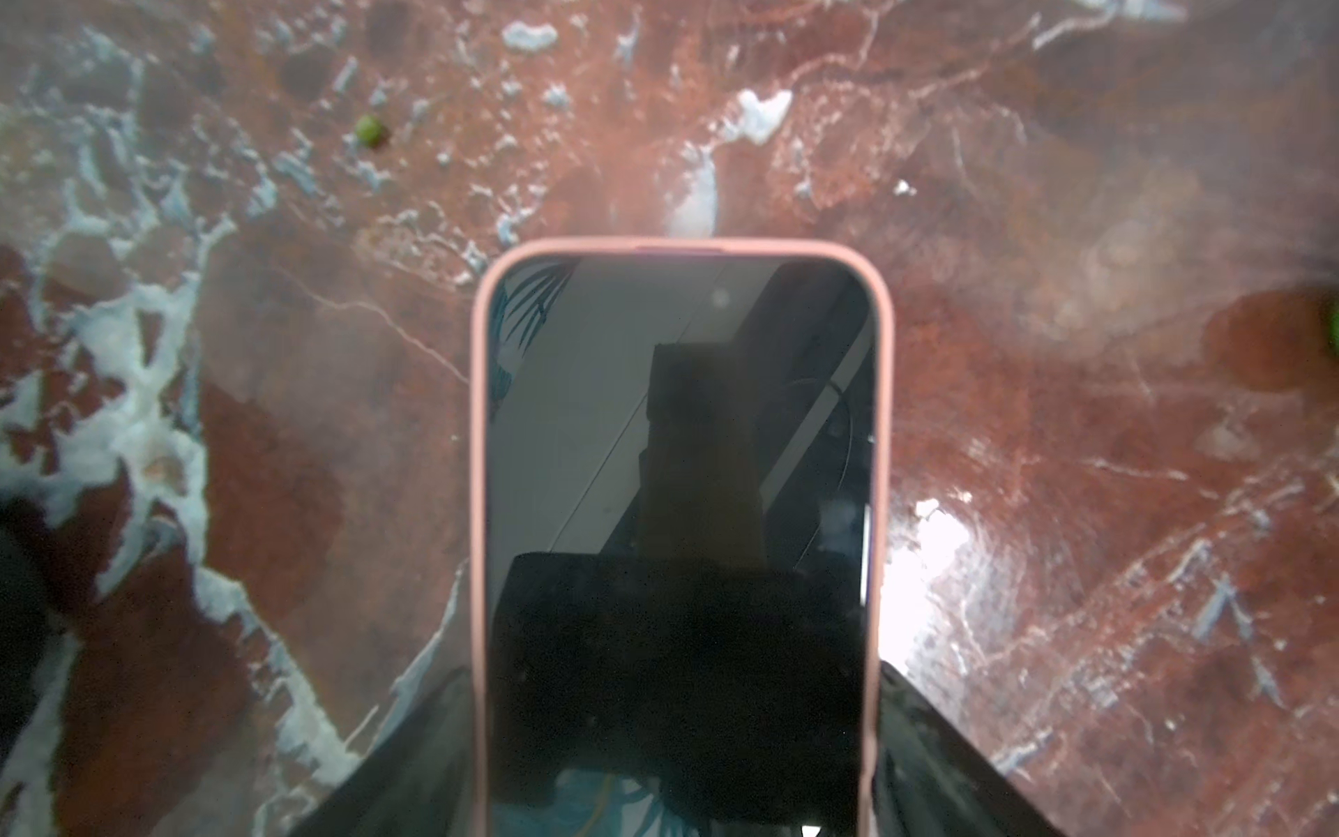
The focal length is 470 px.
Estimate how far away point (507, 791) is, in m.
0.089
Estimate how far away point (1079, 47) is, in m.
0.086
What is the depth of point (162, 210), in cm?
9.3
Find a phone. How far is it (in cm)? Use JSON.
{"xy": [683, 433], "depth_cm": 8.9}
